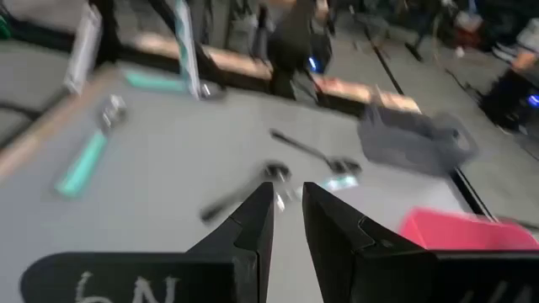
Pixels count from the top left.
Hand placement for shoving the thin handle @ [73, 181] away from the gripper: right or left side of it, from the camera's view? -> Right
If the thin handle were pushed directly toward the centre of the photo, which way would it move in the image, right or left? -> Right
